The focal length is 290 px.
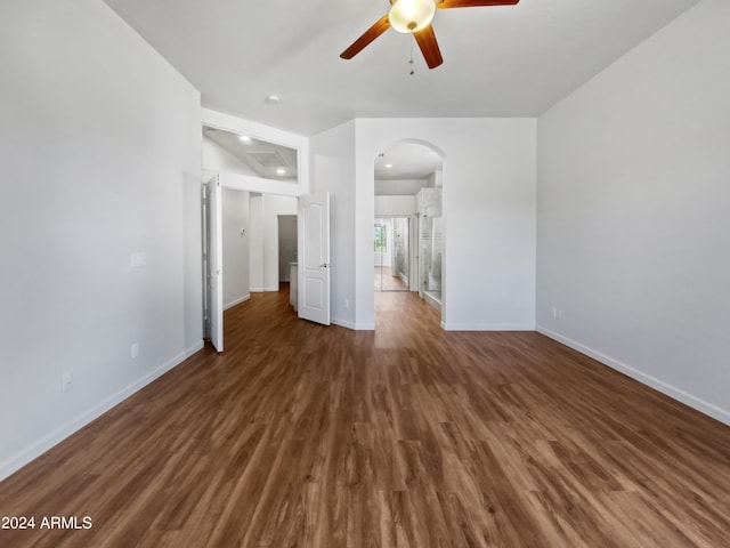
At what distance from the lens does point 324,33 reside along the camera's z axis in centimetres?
250

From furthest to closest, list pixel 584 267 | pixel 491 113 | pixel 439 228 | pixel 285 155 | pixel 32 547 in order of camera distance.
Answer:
pixel 439 228 > pixel 285 155 > pixel 491 113 > pixel 584 267 > pixel 32 547

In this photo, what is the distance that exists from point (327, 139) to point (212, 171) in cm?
181

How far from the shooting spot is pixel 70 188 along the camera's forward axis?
6.24 ft

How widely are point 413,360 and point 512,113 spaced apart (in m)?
3.63

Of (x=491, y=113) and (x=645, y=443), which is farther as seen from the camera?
(x=491, y=113)

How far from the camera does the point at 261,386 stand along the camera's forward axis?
2582 millimetres

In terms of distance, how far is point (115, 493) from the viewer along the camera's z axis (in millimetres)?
1437

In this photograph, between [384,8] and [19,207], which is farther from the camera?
[384,8]

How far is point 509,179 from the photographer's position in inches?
167

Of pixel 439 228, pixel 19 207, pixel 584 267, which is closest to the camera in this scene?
pixel 19 207

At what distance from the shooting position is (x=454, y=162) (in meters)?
4.21

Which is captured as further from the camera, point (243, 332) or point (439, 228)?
point (439, 228)

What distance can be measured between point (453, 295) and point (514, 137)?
2.45 metres

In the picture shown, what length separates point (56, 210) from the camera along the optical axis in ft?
5.97

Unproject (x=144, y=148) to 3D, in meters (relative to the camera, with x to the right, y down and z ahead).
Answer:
(-1.95, -1.10, 2.56)

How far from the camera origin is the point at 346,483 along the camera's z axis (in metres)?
1.50

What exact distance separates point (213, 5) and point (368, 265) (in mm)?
3103

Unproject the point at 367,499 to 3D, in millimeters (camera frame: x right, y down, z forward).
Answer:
(14, 1085, 1397)

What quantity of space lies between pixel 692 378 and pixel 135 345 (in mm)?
4532

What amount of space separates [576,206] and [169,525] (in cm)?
447

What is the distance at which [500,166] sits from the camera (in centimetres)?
422

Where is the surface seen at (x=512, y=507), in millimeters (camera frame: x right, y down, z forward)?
(690, 1090, 1356)
